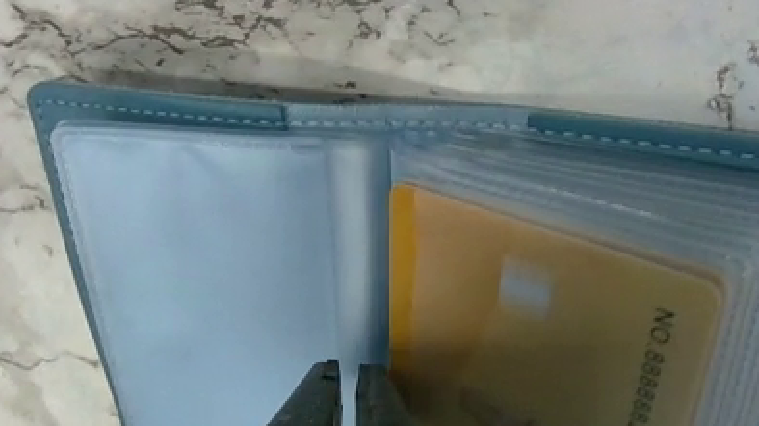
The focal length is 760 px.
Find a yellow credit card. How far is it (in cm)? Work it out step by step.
Pixel: (551, 349)
Edge pixels: (392, 323), (693, 413)
Size in pixels = sqrt((693 - 392)^2 + (413 - 323)^2) = 314 px
Real size ≈ 5.2 cm
Distance = focal length * real size / size in pixels = 760 * 5.2 / 314 = 12.6 cm
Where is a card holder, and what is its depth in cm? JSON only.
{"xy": [226, 224], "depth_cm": 14.1}
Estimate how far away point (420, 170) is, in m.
0.121
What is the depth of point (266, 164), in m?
0.133
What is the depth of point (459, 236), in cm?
11.9
